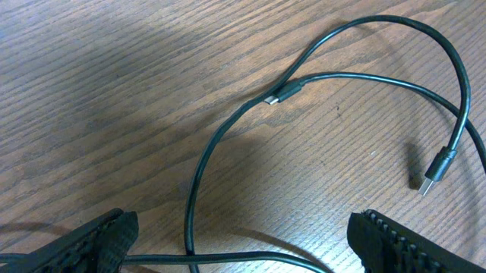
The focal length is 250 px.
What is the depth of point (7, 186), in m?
0.154
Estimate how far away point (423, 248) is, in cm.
6.5
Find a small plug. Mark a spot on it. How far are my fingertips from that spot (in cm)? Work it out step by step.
Where the fingertips would meet: pixel (242, 224), depth ≈ 9.5 cm
Small plug: pixel (444, 158), depth ≈ 16.2 cm
Forward = object depth − fingertip depth = 16.2 − 9.5 = 6.7 cm
Right of the fingertips ≈ 13.4 cm
Down from the fingertips ≈ -2.0 cm
Straight-line distance = √(forward² + right² + down²) = √(6.7² + 13.4² + (-2.0)²) = 15.1 cm
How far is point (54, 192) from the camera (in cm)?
15.5
